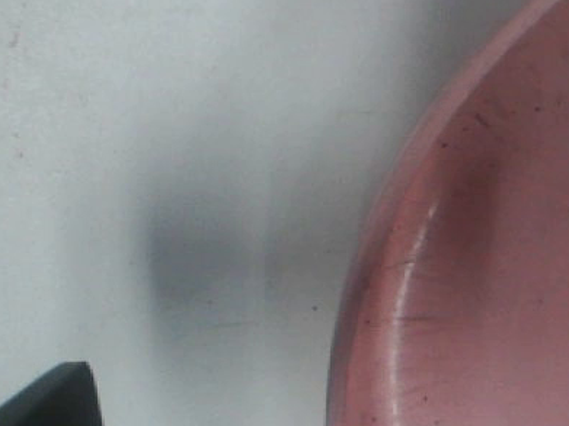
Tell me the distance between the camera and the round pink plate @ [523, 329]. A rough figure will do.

16 cm

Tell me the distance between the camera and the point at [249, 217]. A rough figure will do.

16 cm

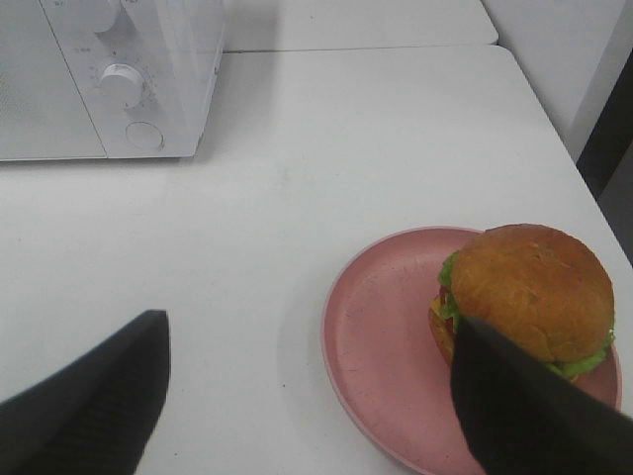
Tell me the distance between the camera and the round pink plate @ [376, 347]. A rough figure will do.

38 cm

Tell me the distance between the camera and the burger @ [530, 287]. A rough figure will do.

30 cm

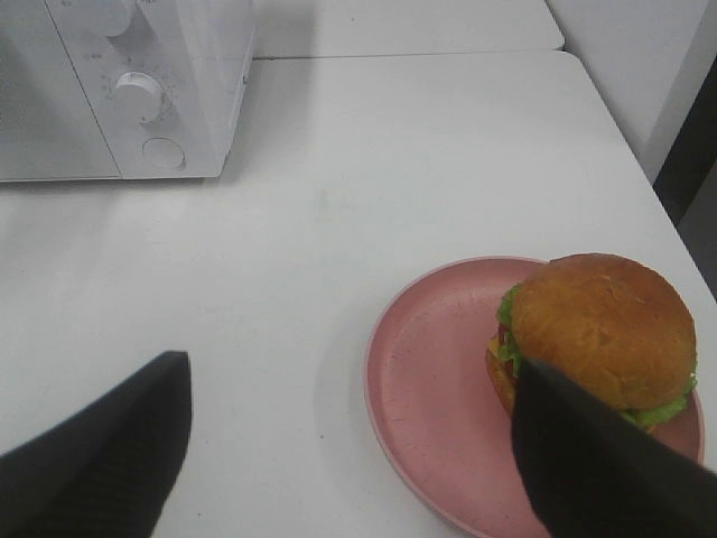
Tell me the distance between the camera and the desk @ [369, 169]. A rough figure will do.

55 cm

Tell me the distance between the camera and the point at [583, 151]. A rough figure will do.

56 cm

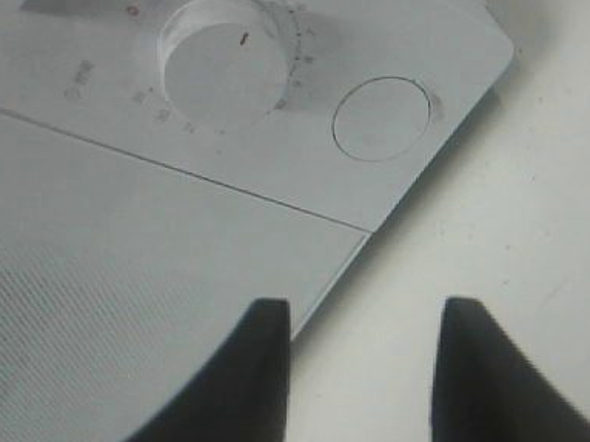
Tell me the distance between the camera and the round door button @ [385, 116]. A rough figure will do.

26 cm

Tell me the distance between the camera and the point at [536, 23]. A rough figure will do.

28 cm

